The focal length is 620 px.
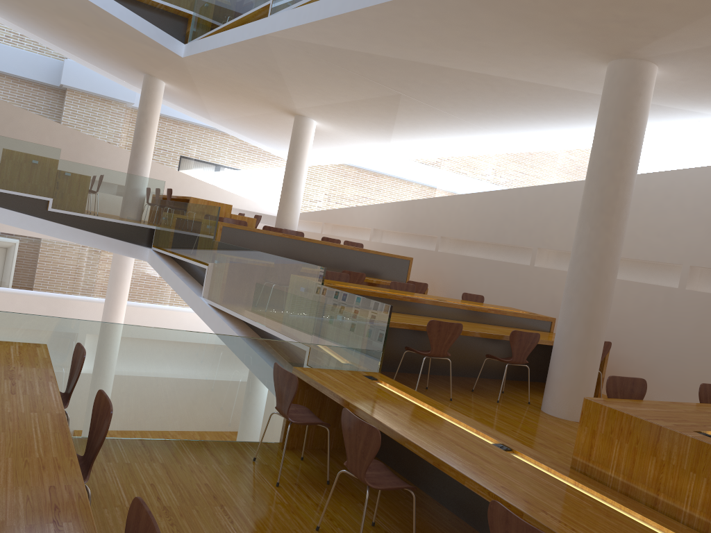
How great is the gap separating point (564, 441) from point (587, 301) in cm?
135

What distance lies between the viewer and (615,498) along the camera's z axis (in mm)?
2884

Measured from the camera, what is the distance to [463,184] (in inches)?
406

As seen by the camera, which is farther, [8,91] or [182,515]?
[8,91]

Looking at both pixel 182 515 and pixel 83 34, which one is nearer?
pixel 182 515

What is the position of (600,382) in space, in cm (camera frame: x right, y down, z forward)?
(259, 123, 651)

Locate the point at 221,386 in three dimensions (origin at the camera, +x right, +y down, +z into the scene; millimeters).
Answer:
(-955, 851, 4376)

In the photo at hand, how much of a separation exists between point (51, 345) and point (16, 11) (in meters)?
10.5

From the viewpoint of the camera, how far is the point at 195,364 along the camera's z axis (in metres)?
4.28

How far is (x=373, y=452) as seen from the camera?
3.01m

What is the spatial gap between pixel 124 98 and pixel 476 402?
11823mm

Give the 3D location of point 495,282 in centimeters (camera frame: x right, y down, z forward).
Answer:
(208, 23, 915)

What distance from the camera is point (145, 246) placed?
411 inches

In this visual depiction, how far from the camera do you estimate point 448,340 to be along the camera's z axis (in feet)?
17.6

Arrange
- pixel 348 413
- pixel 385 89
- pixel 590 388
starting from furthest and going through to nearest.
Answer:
pixel 385 89 → pixel 590 388 → pixel 348 413

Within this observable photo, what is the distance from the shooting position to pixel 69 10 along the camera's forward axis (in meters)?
10.2

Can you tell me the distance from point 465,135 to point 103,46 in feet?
23.3

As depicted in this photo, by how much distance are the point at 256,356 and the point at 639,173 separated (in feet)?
17.8

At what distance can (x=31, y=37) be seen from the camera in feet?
42.9

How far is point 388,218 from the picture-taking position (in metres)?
11.9

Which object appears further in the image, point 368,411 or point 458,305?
point 458,305

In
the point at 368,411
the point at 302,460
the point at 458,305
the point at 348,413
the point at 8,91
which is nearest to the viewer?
the point at 348,413

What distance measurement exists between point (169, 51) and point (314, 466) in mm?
8128
